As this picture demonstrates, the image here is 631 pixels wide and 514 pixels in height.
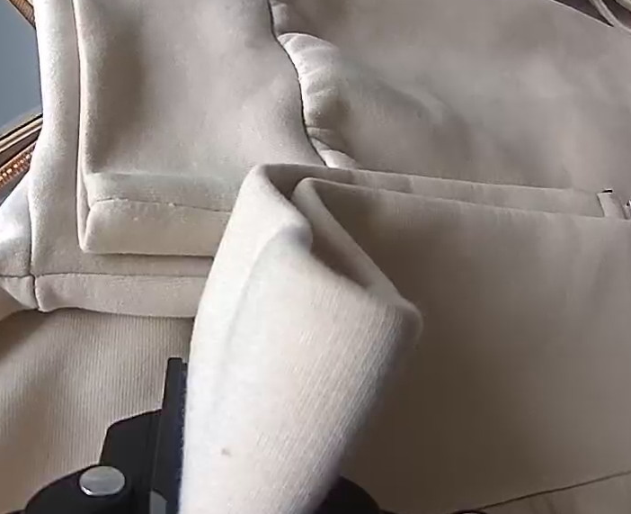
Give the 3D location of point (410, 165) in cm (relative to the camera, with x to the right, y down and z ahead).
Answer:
(3.1, -2.9, 17.6)

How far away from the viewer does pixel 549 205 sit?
0.535ft

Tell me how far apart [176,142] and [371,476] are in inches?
4.07

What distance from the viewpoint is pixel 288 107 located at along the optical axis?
0.162 meters

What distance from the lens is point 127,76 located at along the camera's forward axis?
0.153 m

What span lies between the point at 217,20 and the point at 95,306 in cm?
10.3

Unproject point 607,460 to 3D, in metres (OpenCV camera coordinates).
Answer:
(0.090, 0.060, 0.142)

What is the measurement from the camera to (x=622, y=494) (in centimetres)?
14.1

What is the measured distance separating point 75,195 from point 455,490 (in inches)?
4.85

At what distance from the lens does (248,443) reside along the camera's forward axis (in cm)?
6.8

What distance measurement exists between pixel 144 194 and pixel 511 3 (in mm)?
208

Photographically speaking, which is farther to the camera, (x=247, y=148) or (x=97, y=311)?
(x=247, y=148)

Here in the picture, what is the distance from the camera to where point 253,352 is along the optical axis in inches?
2.76

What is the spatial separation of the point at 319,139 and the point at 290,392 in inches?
4.31

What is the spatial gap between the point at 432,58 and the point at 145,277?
5.89 inches

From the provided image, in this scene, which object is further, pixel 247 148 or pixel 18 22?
pixel 18 22

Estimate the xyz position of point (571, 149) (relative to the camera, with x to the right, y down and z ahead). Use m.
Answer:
(0.112, -0.044, 0.218)

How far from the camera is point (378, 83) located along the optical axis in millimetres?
180

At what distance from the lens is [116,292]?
0.129 metres

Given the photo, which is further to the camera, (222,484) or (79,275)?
(79,275)

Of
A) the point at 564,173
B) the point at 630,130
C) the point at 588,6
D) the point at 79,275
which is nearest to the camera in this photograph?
the point at 79,275

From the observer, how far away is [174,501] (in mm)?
77

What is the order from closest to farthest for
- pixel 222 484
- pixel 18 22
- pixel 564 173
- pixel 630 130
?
pixel 222 484
pixel 18 22
pixel 564 173
pixel 630 130
